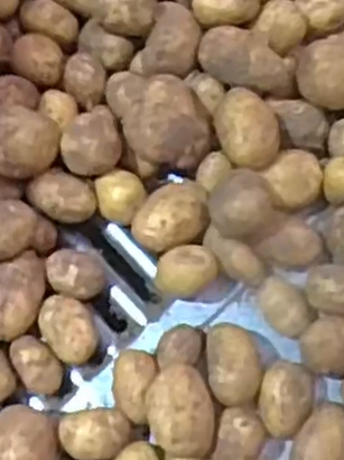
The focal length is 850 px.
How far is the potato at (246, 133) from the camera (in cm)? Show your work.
Edge pixels: (245, 88), (246, 168)
Real size: about 5.2 cm
Size in pixels = sqrt((246 - 245)^2 + (168 - 88)^2) = 80 px
Depth = focal length * real size / size in pixels = 850 * 5.2 / 80 = 55.2 cm
